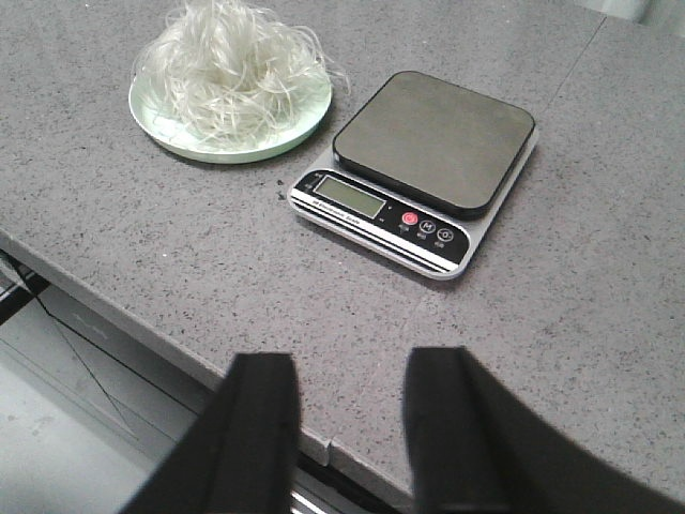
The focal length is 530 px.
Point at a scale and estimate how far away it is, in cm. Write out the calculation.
Location: (412, 182)
Edge pixels: (344, 128), (499, 206)
Apparent size = sqrt((499 - 344)^2 + (206 - 128)^2) = 174 px
Physical size ≈ 14.0 cm
Distance = focal length * physical size / apparent size = 530 * 14.0 / 174 = 42.6 cm
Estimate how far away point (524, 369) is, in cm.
34.7
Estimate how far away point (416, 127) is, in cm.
44.4
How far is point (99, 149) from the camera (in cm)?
46.2
